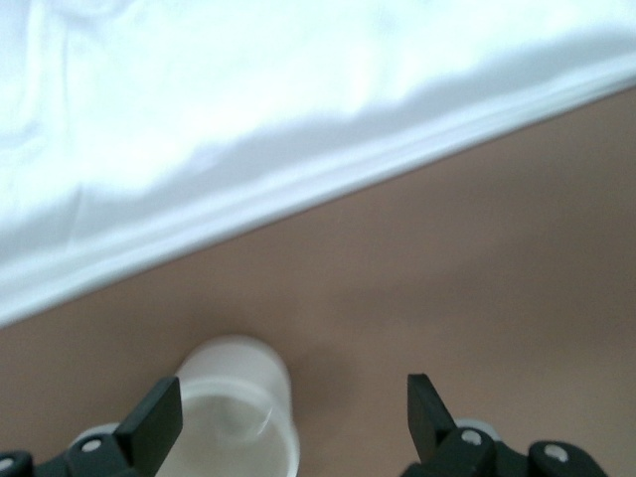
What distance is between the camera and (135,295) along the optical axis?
27.9 centimetres

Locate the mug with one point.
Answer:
(239, 407)

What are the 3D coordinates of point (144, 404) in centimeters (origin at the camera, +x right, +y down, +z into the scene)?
(-5.8, 5.4, 12.5)

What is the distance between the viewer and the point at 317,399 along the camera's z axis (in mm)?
300

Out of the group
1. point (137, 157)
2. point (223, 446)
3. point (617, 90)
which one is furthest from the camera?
point (617, 90)

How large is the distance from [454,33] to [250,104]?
15.5 cm

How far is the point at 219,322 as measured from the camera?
11.36 inches

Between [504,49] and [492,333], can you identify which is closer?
[504,49]

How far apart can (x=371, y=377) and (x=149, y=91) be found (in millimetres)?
265

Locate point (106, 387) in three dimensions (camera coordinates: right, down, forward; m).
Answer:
(-0.158, 0.109, 0.282)

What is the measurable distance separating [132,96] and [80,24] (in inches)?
2.26

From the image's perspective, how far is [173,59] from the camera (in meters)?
0.262

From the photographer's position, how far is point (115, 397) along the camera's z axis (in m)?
0.283

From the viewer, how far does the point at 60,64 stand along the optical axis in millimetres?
259

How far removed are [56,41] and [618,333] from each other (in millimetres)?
479

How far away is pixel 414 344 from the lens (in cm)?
30.2

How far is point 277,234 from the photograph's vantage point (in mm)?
287

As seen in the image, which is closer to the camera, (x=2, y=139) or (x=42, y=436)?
(x=2, y=139)
